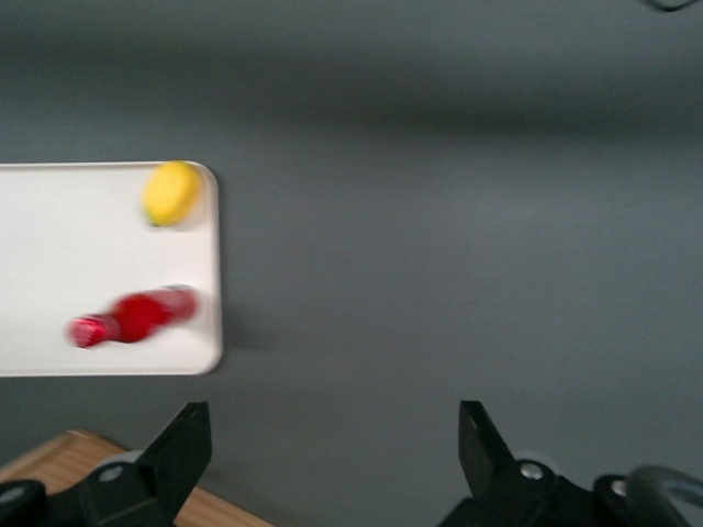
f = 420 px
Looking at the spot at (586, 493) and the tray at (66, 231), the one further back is the tray at (66, 231).
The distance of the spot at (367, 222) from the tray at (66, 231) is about 39 centimeters.
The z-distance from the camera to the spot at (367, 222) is 54 centimeters.
